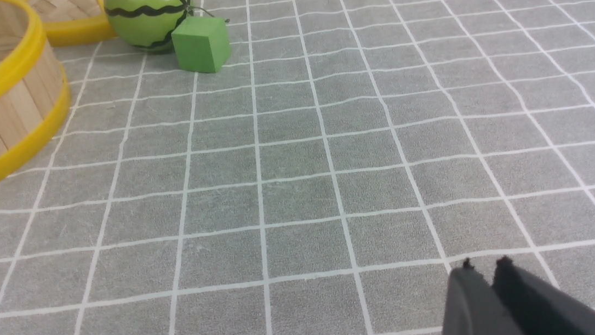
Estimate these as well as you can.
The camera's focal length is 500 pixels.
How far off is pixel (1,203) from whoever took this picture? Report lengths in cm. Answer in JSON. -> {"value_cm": 33.1}
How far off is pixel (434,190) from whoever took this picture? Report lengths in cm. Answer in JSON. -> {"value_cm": 30.9}
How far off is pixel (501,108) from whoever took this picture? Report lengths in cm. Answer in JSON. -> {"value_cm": 36.5}
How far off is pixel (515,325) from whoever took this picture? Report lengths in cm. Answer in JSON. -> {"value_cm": 9.8}
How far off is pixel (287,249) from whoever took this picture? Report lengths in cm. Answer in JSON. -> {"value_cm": 28.4}
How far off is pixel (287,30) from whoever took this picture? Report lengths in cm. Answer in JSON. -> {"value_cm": 48.2}
